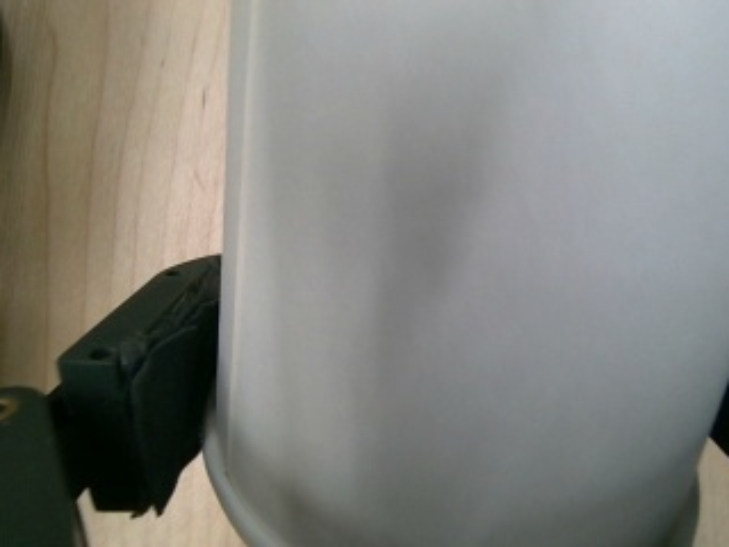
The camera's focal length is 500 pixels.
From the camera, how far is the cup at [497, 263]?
It's about 4.2 cm away.
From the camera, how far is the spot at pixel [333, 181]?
It's about 4.3 cm away.
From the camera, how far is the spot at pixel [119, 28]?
It's about 15.6 cm away.
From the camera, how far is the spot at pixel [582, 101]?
It's about 3.8 cm away.
